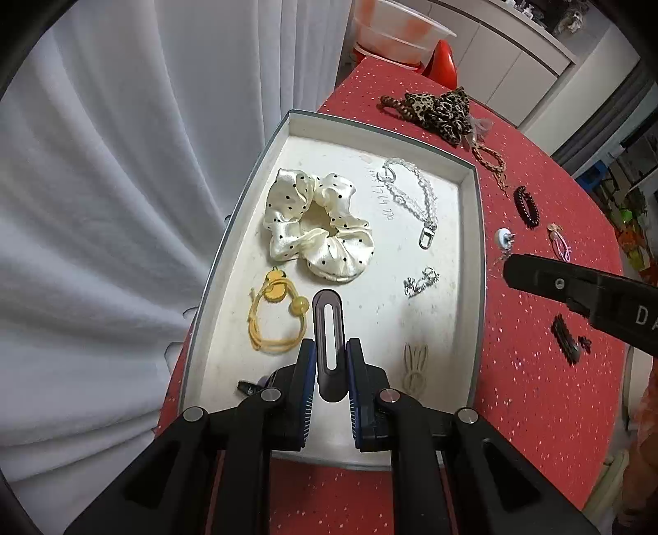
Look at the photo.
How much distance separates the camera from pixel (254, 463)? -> 0.048 m
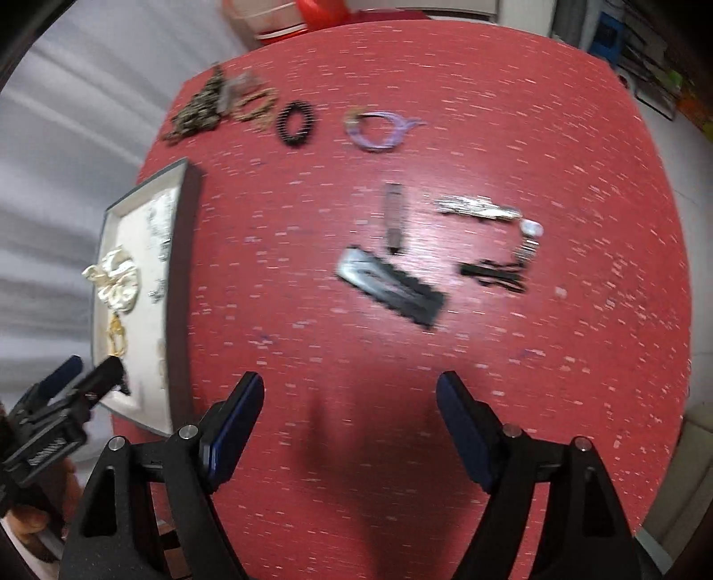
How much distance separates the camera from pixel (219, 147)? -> 0.261 m
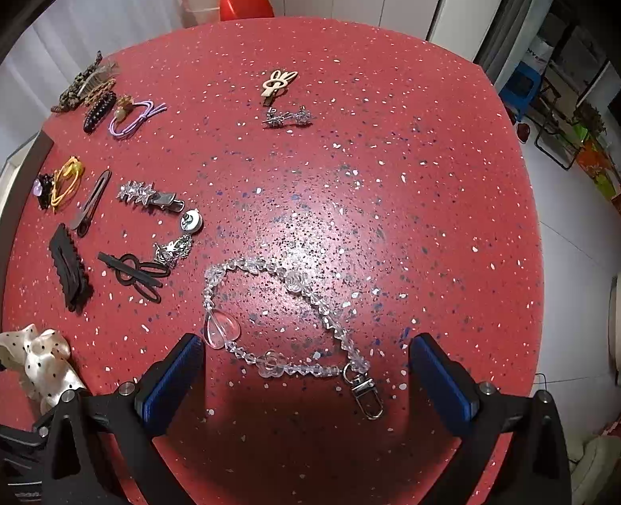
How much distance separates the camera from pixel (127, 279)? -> 0.117 m
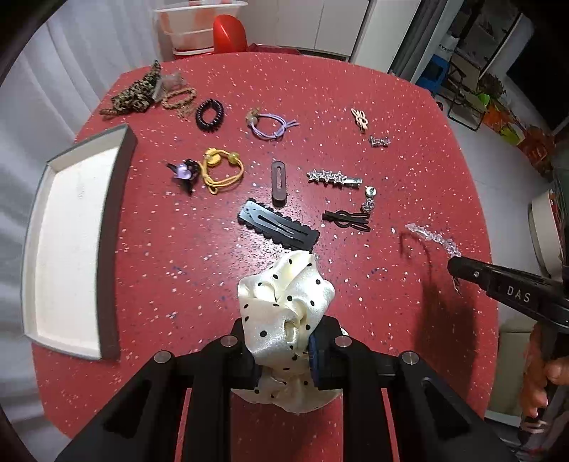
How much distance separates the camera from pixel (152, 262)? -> 0.197 m
